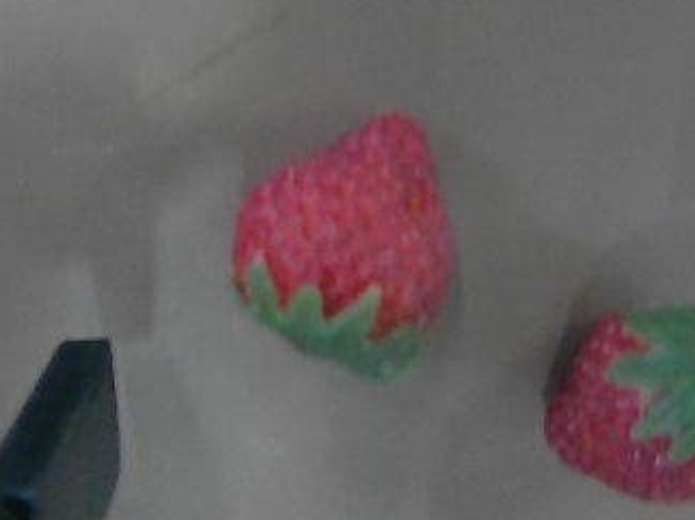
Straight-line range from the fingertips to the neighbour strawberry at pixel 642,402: 0.037 metres.
